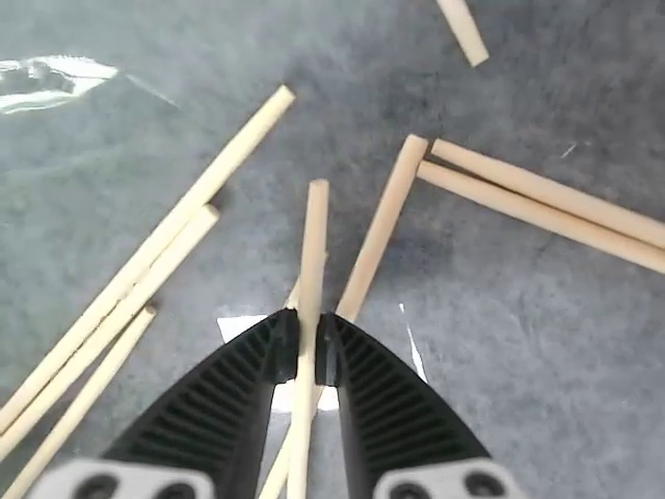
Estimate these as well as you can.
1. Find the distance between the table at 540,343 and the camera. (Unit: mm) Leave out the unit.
137
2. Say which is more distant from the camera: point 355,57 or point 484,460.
point 355,57
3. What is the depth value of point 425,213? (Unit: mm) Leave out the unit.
132
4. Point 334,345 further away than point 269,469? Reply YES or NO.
NO
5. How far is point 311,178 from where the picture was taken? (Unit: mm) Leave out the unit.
134
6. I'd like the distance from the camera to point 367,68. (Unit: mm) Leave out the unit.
124
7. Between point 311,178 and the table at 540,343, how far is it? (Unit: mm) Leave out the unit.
81
